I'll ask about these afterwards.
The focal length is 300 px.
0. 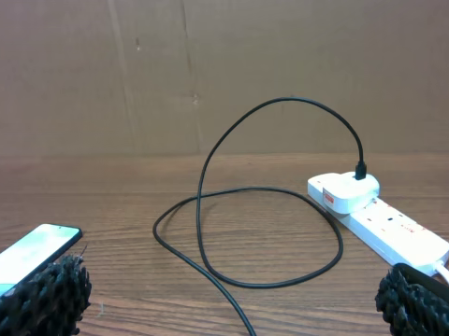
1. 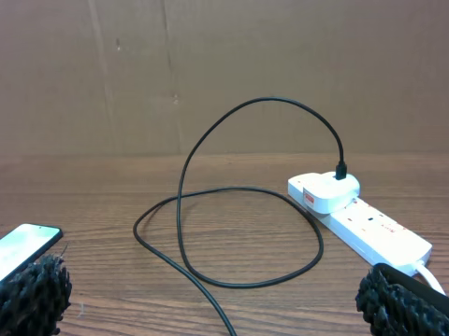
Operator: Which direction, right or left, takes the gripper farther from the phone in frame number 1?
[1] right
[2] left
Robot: [1] right
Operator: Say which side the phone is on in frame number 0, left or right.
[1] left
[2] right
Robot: [1] left
